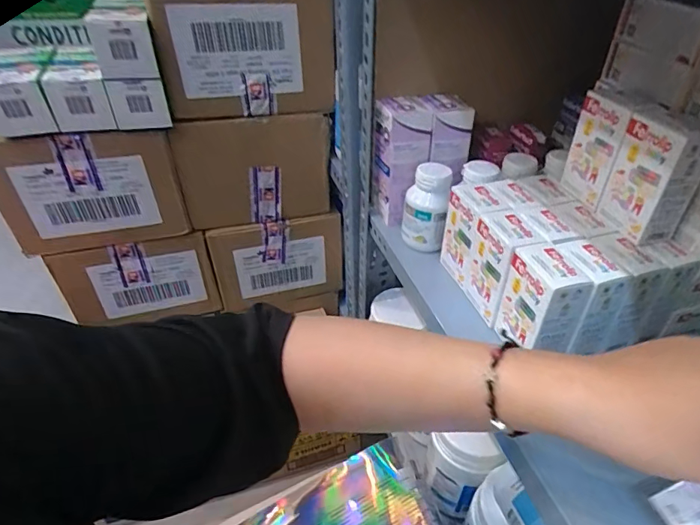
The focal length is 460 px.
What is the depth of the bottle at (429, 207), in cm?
51.1
